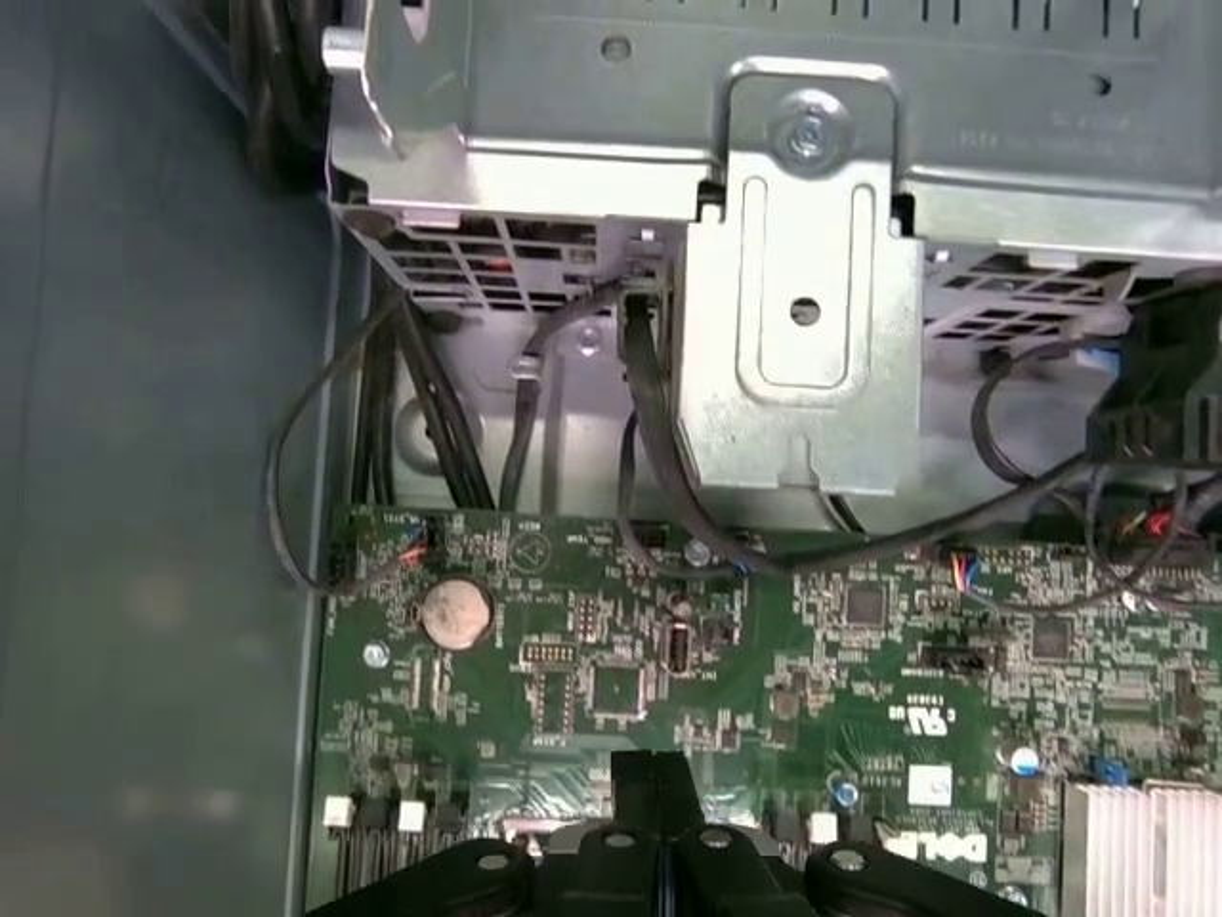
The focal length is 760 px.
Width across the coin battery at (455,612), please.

2.2 centimetres.

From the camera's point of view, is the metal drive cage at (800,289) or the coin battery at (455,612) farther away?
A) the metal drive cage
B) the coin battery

B

